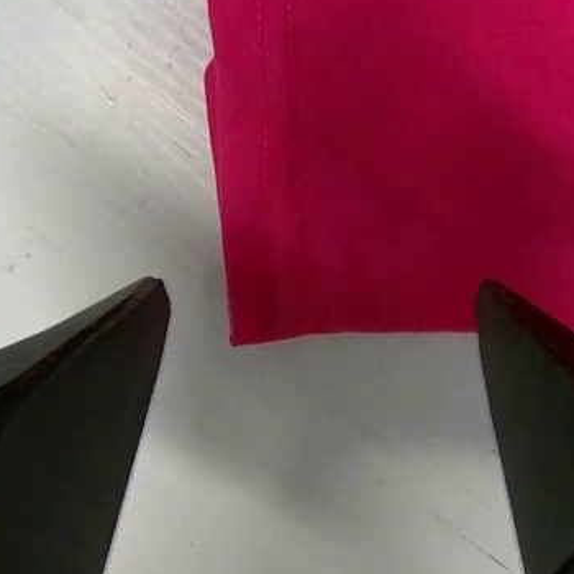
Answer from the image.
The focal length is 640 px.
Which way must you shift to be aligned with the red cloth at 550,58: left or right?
right
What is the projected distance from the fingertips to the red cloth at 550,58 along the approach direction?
3.6 cm
